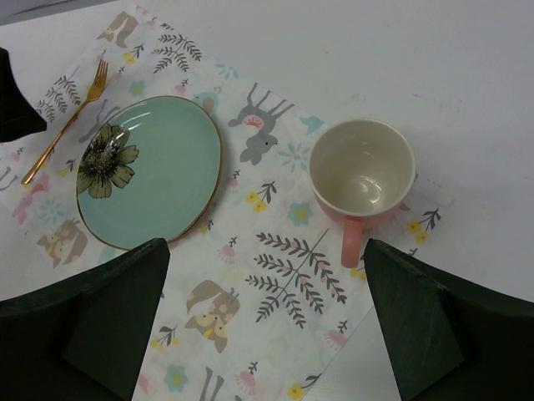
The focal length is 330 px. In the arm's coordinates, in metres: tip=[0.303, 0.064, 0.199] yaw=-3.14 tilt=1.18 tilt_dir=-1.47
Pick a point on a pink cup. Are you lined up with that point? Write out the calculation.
Pink cup: pixel (363, 171)
Where the gripper would land if it went straight down: (312, 278)
Offset right in the picture ≈ 0.058 m
Offset up in the picture ≈ 0.105 m
Picture right, in the arm's axes = (cos(yaw), sin(yaw)) = (cos(-3.14), sin(-3.14)) = (-1.000, -0.002)
Picture up, in the arm's axes = (-sin(yaw), cos(yaw)) = (0.002, -1.000)
Move = offset right · picture right + offset up · picture up = 0.058 · (-1.000, -0.002) + 0.105 · (0.002, -1.000) = (-0.058, -0.105) m
Goal = tip + move = (0.303, 0.064) + (-0.058, -0.105) = (0.245, -0.041) m
Distance to move = √((-0.058)² + (-0.105)²) = 0.120 m
Lined up (within 0.02 m)? 0.120 ≥ 0.02, so no
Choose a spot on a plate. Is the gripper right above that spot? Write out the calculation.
Plate: pixel (151, 171)
Where the gripper would land if it went straight down: (312, 278)
Offset right in the picture ≈ -0.194 m
Offset up in the picture ≈ 0.132 m
Picture right, in the arm's axes = (cos(yaw), sin(yaw)) = (cos(-3.14), sin(-3.14)) = (-1.000, -0.002)
Picture up, in the arm's axes = (-sin(yaw), cos(yaw)) = (0.002, -1.000)
Move = offset right · picture right + offset up · picture up = -0.194 · (-1.000, -0.002) + 0.132 · (0.002, -1.000) = (0.194, -0.132) m
Goal = tip + move = (0.303, 0.064) + (0.194, -0.132) = (0.497, -0.068) m
Distance to move = √(0.194² + (-0.132)²) = 0.235 m
Lined up (within 0.02 m)? 0.235 ≥ 0.02, so no
